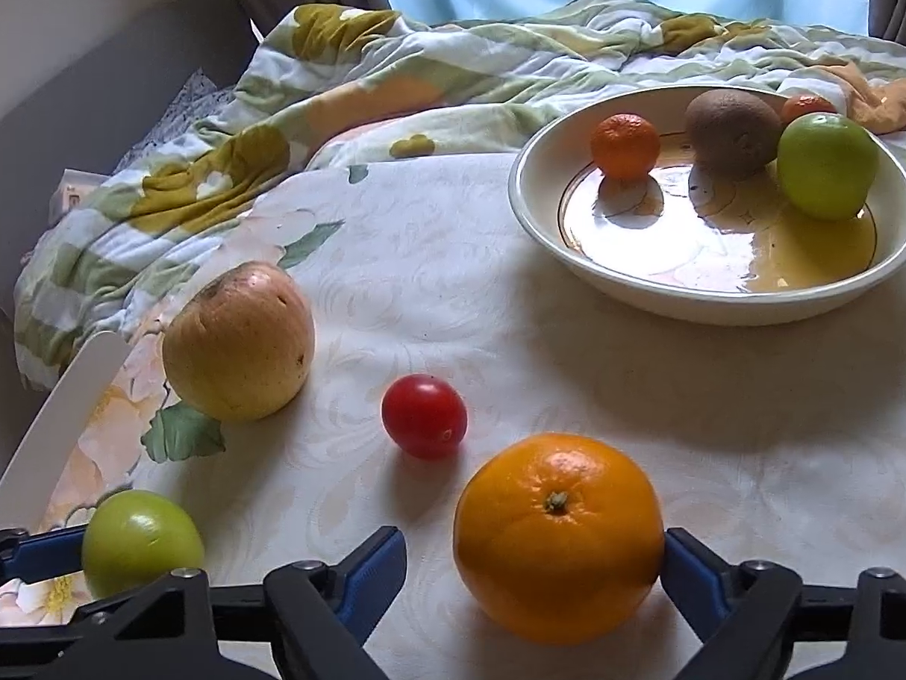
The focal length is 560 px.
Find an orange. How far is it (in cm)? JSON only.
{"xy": [560, 520], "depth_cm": 11.4}
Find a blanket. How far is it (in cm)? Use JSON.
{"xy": [340, 86], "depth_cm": 79.7}
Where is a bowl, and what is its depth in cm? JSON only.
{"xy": [668, 244], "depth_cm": 23.9}
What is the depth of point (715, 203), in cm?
25.3
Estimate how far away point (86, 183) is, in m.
0.780
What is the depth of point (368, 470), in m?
0.205
